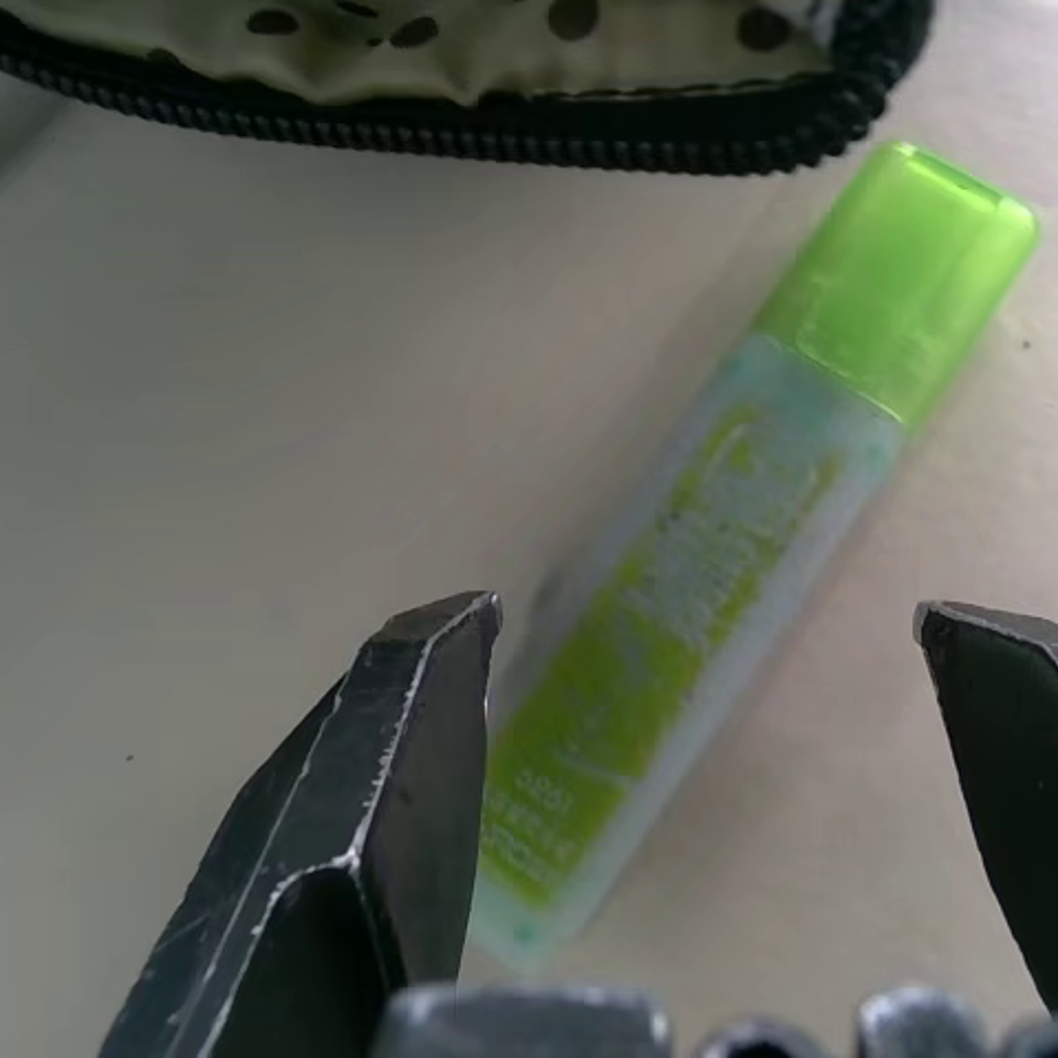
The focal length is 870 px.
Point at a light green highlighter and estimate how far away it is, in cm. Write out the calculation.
Pixel: (677, 605)
Edges: (635, 496), (798, 606)
Size in the image = sqrt((798 - 635)^2 + (606 - 496)^2) = 197 px
True size ≈ 2.6 cm
Distance from the camera = focal length * true size / size in the image = 870 * 2.6 / 197 = 11.5 cm
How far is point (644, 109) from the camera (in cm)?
10.2
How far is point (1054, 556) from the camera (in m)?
0.12
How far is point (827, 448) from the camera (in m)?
0.12
